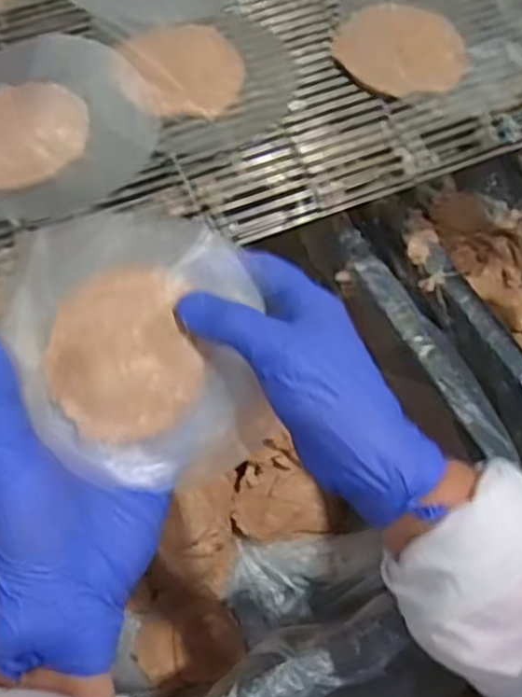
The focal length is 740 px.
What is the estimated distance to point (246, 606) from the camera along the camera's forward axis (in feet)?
2.158

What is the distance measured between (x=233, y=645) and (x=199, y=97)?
1.434 feet

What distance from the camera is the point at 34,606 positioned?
29.6cm

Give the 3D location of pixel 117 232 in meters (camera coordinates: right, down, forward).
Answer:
(-0.068, -0.054, 0.360)

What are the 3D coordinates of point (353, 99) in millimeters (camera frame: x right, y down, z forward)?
(57, -149, 464)

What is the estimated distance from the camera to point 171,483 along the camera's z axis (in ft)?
1.133

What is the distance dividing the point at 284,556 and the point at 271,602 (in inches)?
1.67

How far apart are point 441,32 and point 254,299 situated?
239mm

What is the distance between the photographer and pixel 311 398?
31.2 centimetres

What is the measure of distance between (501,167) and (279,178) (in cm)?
48.9

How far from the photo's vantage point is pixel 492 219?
86.4cm

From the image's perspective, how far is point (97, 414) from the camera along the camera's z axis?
1.094 feet

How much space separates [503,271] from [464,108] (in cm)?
31.1

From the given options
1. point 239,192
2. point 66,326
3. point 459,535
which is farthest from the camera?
point 239,192

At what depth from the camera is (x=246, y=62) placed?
1.504 ft

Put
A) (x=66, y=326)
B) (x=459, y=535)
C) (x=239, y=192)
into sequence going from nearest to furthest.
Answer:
(x=459, y=535) → (x=66, y=326) → (x=239, y=192)

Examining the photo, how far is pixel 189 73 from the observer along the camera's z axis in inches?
17.75

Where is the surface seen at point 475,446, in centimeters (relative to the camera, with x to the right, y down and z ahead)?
(13.9, 6.4, 47.6)

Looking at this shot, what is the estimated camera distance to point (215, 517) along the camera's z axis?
0.627 m

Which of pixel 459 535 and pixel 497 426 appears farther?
pixel 497 426

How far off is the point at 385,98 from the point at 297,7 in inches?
3.30

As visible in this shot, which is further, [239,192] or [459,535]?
[239,192]

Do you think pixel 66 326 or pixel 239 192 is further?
pixel 239 192
